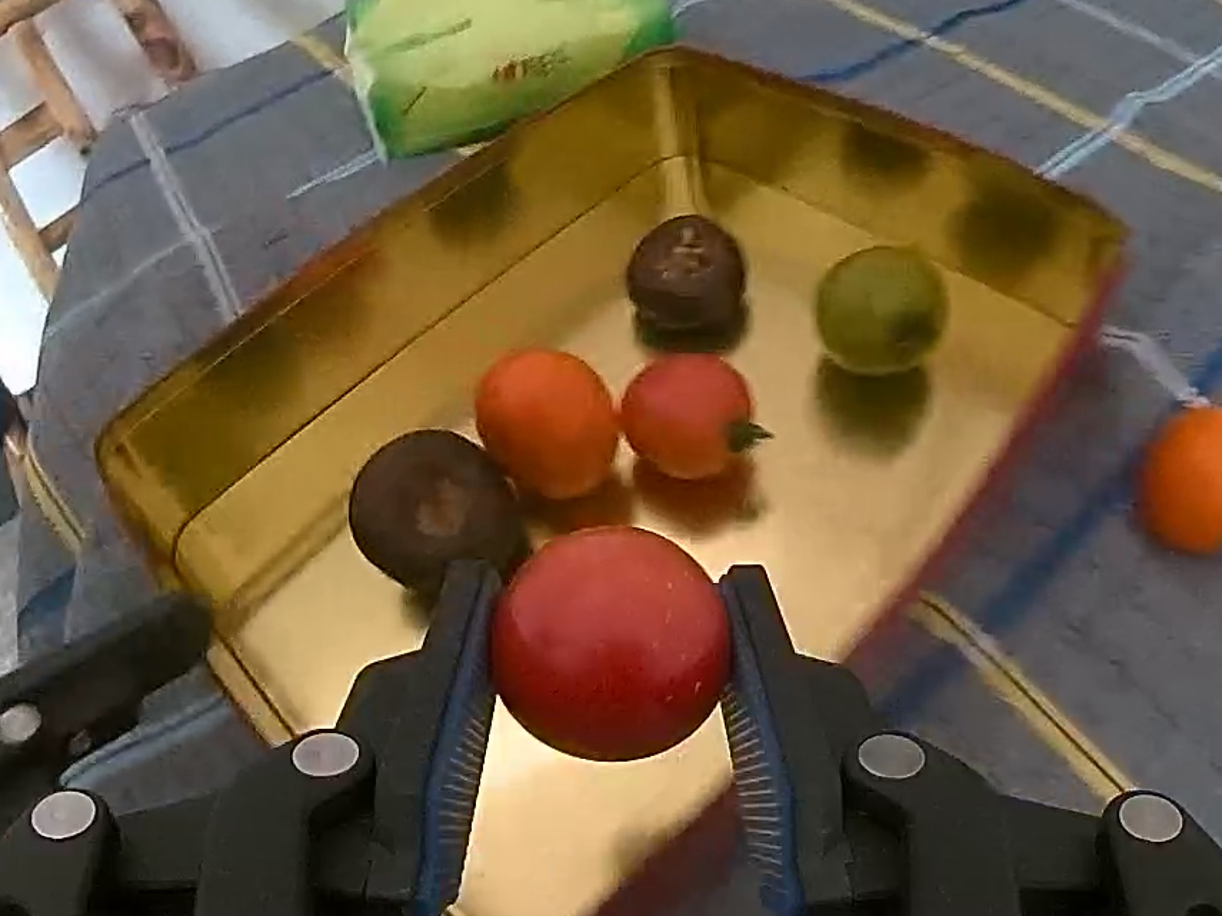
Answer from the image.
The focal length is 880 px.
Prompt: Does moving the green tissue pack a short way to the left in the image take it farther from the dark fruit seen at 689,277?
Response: Yes.

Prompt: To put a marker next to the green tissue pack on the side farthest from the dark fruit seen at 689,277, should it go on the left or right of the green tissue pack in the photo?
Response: Left.

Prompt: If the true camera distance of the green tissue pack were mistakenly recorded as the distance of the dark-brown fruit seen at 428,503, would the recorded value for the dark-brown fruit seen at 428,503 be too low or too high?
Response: Too high.

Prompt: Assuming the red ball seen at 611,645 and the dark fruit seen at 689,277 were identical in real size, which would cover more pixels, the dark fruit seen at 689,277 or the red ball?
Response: The red ball.

